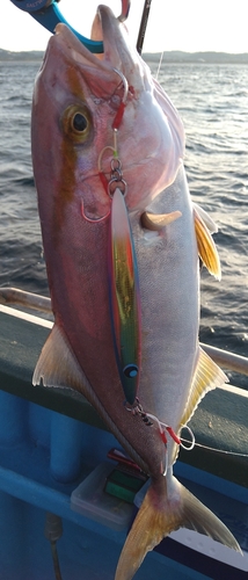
Question: Work out how far the blue and silver lure is from the camera's viewpoint. Give it in inches. Digits only.
Answer: 24

Question: Which sits in front relative to the camera, the spot at pixel (160, 247) or the spot at pixel (36, 414)?
Answer: spot at pixel (160, 247)

Question: Hey, which is nearer the camera, the spot at pixel (62, 355) or the plastic container near (101, 500)?
Answer: spot at pixel (62, 355)

Question: Could you tell me how far apart the plastic container near (101, 500) and the blue and silver lure near (125, 298) really are? Give it in inches. Digits only.
Answer: 16

Question: Is the spot at pixel (204, 233) less than 36 inches from the camera?
Answer: Yes

